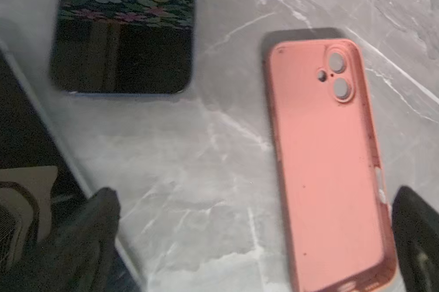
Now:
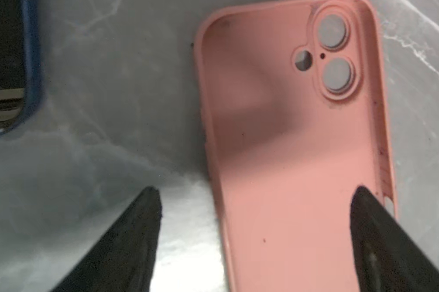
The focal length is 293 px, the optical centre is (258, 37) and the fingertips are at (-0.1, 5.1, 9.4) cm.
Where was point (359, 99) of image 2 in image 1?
[354, 102]
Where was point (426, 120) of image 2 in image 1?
[396, 124]
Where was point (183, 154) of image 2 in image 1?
[258, 124]
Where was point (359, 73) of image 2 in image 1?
[353, 87]
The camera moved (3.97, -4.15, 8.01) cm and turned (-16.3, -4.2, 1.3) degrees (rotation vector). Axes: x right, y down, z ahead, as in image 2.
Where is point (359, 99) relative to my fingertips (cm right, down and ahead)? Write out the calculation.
Same point in image 1: (354, 102)
Lens distortion: small
Without the rotation = (354, 102) rotated by (16.3, 4.2, -1.3) degrees = (377, 16)
Shift in y = 16 - 99 = -83 px
Pixels from centre = 16 - 37 = -21 px
Depth = (focal length × move down - pixels from centre × move ahead) / shift = (293 × (-4.15) - (-21) × 8.01) / (-83) = (-1215.95 - (-168.21)) / (-83) = -1047.74 / (-83) = 12.6 cm
Right of the camera ≈ 4.4 cm
Down from the camera ≈ 2.5 cm
From the fingertips = (right, down, depth) - fingertips = (4.4, 2.5, 12.6) - (-0.1, 5.1, 9.4) = (4.5, -2.6, 3.2) cm
If I closed now, would that point be between the fingertips? no
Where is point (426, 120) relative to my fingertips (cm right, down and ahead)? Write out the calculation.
Same point in image 1: (396, 124)
Lens distortion: small
Without the rotation = (396, 124) rotated by (16.3, 4.2, -1.3) degrees = (418, 36)
Shift in y = 36 - 120 = -84 px
Pixels from centre = 36 - 37 = -1 px
Depth = (focal length × move down - pixels from centre × move ahead) / shift = (293 × (-4.15) - (-1) × 8.01) / (-84) = (-1215.95 - (-8.01)) / (-84) = -1207.94 / (-84) = 14.4 cm
Right of the camera ≈ 8.3 cm
Down from the camera ≈ 3.8 cm
From the fingertips = (right, down, depth) - fingertips = (8.3, 3.8, 14.4) - (-0.1, 5.1, 9.4) = (8.4, -1.3, 5.0) cm
If I closed now, would that point be between the fingertips? no
